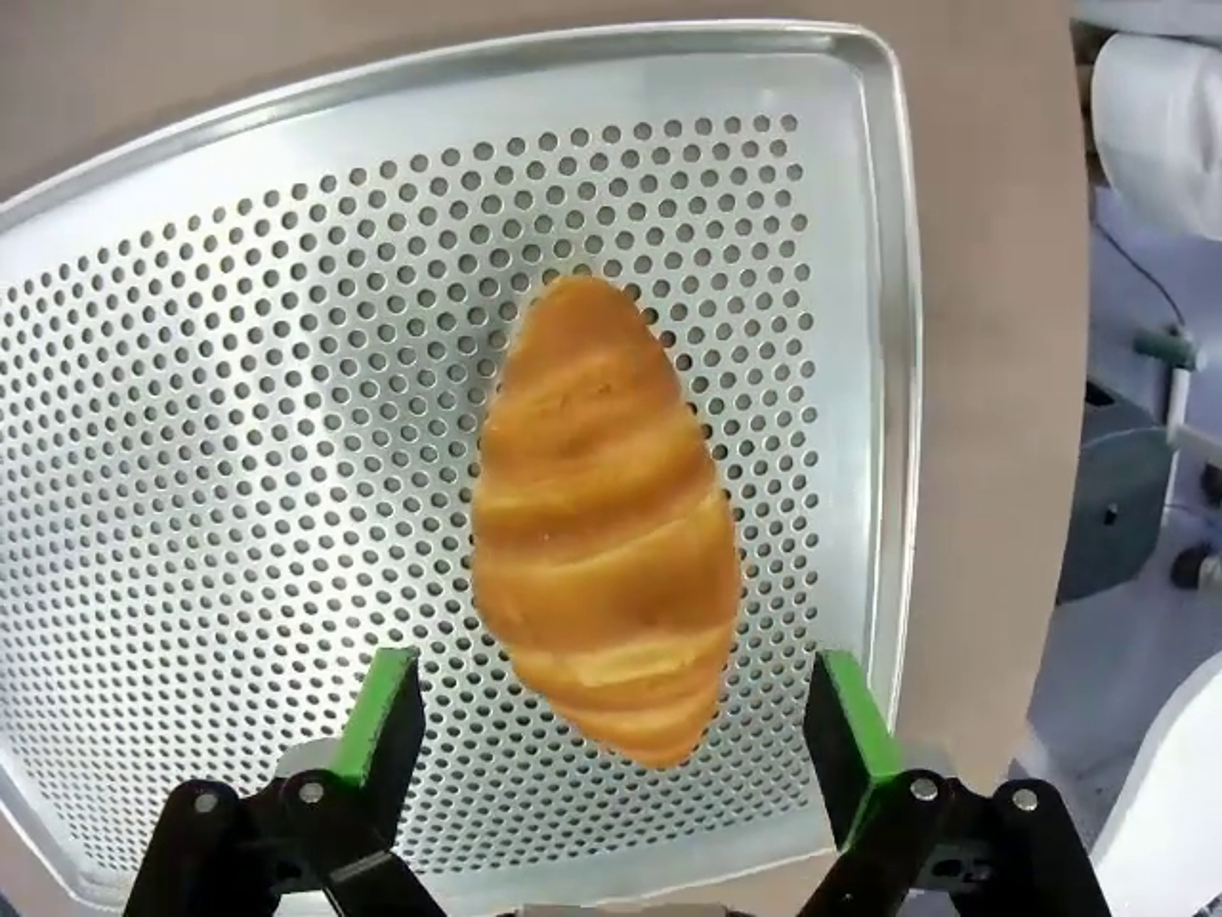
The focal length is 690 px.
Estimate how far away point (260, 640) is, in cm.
20.1
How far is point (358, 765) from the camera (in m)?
0.095
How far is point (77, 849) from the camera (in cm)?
22.8
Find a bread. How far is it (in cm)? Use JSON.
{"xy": [604, 545], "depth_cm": 15.4}
